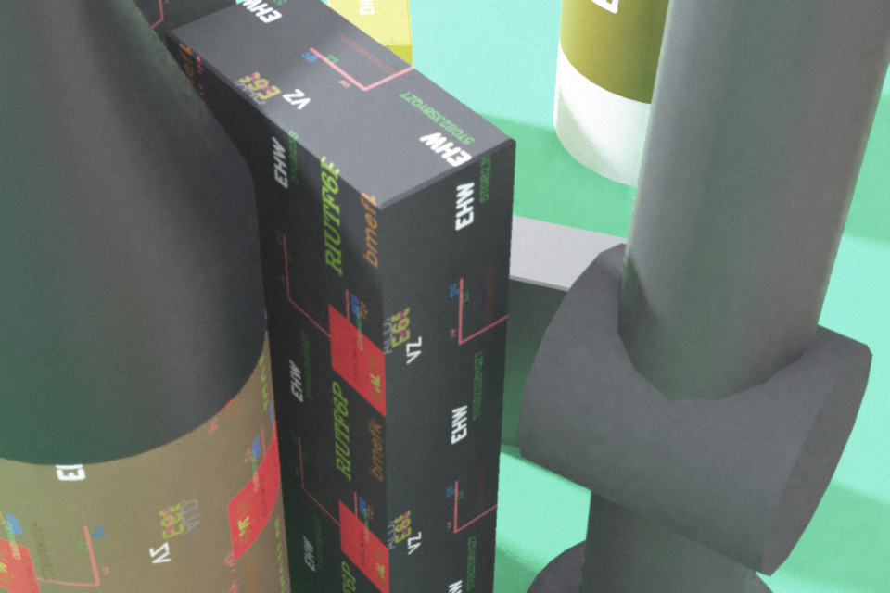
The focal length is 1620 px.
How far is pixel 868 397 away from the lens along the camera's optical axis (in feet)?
1.795

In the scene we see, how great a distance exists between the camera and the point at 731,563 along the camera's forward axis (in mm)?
385

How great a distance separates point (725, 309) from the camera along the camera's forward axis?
0.331 m

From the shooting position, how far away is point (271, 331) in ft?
1.324

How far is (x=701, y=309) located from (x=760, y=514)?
4.7 centimetres

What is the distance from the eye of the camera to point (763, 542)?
0.345 metres

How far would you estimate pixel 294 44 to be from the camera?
372 millimetres

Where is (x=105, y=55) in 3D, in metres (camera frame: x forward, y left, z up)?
(0.288, 0.061, 0.043)

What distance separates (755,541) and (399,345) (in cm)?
8.8

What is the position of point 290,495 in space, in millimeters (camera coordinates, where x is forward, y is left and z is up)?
(443, 42, -54)

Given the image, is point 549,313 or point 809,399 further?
point 549,313

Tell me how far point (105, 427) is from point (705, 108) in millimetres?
132

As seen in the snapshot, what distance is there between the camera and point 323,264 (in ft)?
1.191

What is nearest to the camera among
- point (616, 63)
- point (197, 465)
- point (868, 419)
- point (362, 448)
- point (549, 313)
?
point (197, 465)

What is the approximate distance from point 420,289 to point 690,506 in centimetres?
7.5

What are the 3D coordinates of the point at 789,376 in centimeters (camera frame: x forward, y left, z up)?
(34.4, -7.3, -1.7)

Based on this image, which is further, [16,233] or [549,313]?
[549,313]

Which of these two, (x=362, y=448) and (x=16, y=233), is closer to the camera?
(x=16, y=233)

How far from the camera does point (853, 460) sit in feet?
1.726

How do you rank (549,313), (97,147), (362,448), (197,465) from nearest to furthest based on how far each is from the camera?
(97,147) → (197,465) → (362,448) → (549,313)

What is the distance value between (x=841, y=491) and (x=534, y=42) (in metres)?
0.268

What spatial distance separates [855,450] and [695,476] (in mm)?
199

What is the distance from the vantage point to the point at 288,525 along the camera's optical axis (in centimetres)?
45.5
